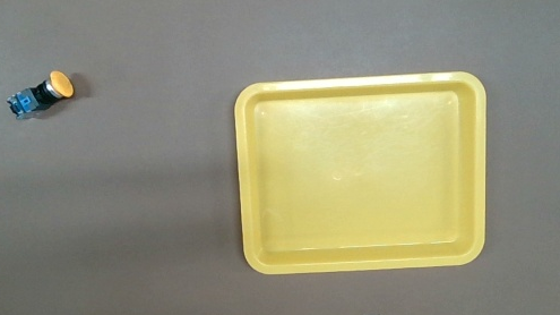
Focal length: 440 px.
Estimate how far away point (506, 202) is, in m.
0.619
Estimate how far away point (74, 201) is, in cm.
63.5
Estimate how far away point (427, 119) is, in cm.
60.7
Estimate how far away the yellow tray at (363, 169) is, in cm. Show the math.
Actual size ≈ 33.6 cm
Opposite edges: (240, 180), (485, 166)
Size in pixels = √((485 − 240)² + (180 − 166)²) = 245 px
Distance = focal length × actual size / size in pixels = 440 × 33.6 / 245 = 60.3 cm
